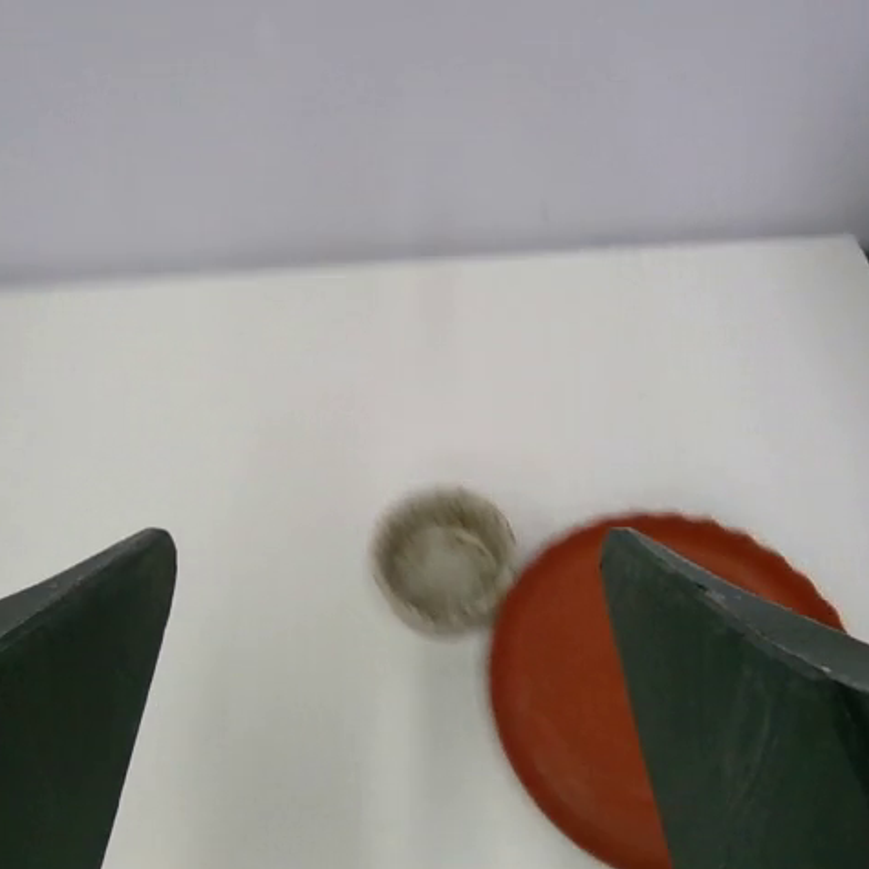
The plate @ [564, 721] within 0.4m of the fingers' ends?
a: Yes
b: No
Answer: a: Yes
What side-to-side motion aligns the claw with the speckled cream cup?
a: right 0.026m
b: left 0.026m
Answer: a: right 0.026m
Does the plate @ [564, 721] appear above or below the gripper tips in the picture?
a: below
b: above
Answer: a: below
